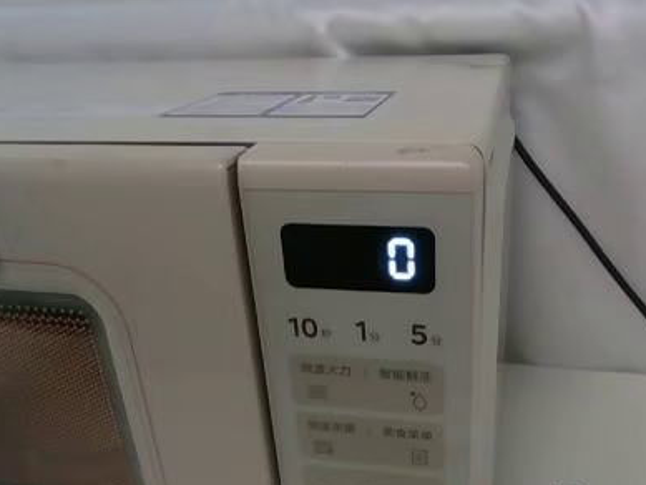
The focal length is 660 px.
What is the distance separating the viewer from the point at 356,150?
0.718ft

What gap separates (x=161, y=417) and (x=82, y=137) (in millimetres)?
116

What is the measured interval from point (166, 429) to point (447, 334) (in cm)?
13.2

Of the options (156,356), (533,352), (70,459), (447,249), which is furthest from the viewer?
(533,352)

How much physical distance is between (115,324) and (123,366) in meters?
0.02

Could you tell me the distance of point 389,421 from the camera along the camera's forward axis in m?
0.24

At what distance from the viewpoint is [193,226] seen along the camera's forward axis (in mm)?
235

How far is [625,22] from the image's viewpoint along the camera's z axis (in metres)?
0.42

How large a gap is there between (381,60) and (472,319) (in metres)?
0.28

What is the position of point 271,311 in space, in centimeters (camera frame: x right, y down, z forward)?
(-1.8, 2.5, 23.8)

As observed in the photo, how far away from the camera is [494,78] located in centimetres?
34.9

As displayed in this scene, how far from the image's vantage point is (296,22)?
489 millimetres

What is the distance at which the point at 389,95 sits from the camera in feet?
1.00

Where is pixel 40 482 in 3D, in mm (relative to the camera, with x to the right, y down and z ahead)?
(-136, 116, 321)

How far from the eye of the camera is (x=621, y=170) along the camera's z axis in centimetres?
45.7

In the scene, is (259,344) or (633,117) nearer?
(259,344)

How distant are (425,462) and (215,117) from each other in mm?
160

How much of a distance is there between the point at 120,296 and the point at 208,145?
2.72 inches

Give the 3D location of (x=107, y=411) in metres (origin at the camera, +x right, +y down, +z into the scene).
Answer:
(-0.093, 0.073, 0.287)

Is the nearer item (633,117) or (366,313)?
(366,313)

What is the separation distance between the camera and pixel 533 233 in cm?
49.8

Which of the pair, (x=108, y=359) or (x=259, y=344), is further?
(x=108, y=359)

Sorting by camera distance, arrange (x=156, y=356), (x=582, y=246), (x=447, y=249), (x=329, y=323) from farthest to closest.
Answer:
(x=582, y=246) > (x=156, y=356) > (x=329, y=323) > (x=447, y=249)
